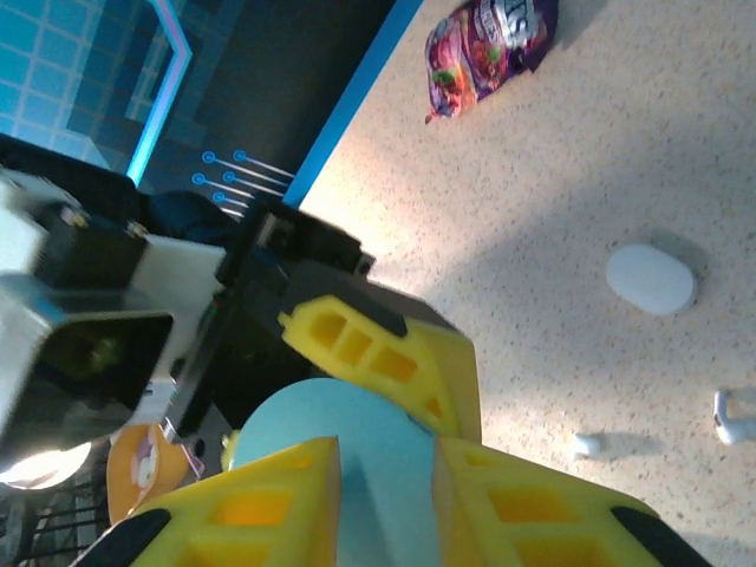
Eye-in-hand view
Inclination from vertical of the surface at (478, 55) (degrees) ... 69
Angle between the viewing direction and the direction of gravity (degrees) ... 46
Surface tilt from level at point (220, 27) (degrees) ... 90
